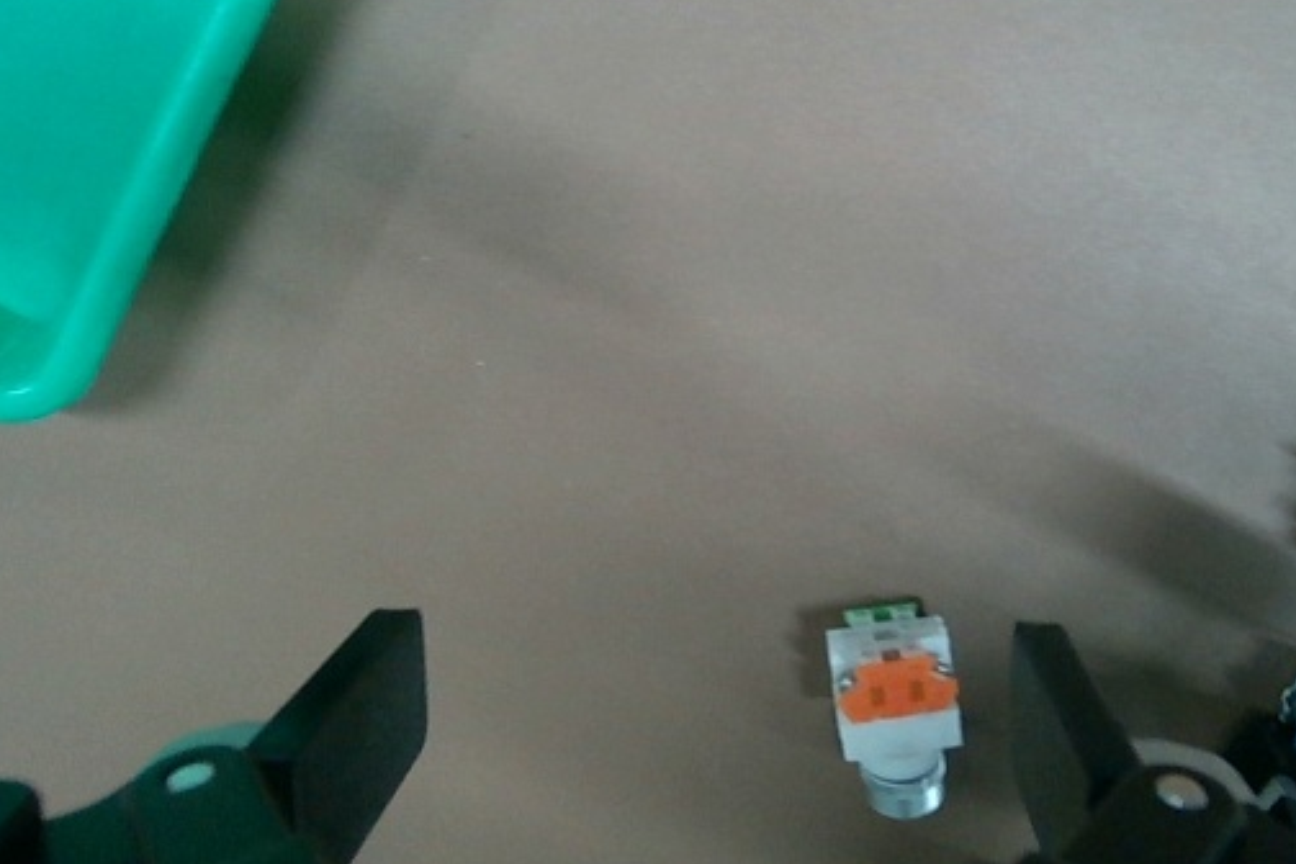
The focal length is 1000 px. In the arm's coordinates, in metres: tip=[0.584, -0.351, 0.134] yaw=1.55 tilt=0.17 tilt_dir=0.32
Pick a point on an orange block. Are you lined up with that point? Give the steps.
Orange block: pixel (898, 698)
Where the gripper would land: (721, 397)
Error right in the picture ≈ 0.051 m
Error up in the picture ≈ -0.089 m
Picture right, in the arm's axes = (cos(yaw), sin(yaw)) = (cos(1.55), sin(1.55)) = (0.021, 1.000)
Picture up, in the arm's axes = (-sin(yaw), cos(yaw)) = (-1.000, 0.021)
Move = error right × picture right + error up × picture up = 0.051 × (0.021, 1.000) + (-0.089) × (-1.000, 0.021) = (0.090, 0.049) m
Goal = tip + move = (0.584, -0.351) + (0.090, 0.049) = (0.674, -0.302) m
Length of the move = √(0.090² + 0.049²) = 0.102 m
Lined up (within 0.02 m)? 0.102 ≥ 0.02, so no
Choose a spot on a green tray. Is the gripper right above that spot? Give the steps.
Green tray: pixel (135, 6)
Where the gripper would land: (721, 397)
Error right in the picture ≈ -0.149 m
Error up in the picture ≈ 0.115 m
Picture right, in the arm's axes = (cos(yaw), sin(yaw)) = (cos(1.55), sin(1.55)) = (0.021, 1.000)
Picture up, in the arm's axes = (-sin(yaw), cos(yaw)) = (-1.000, 0.021)
Move = error right × picture right + error up × picture up = -0.149 × (0.021, 1.000) + 0.115 × (-1.000, 0.021) = (-0.118, -0.147) m
Goal = tip + move = (0.584, -0.351) + (-0.118, -0.147) = (0.466, -0.498) m
Length of the move = √((-0.118)² + (-0.147)²) = 0.189 m
Lined up (within 0.02 m)? 0.189 ≥ 0.02, so no
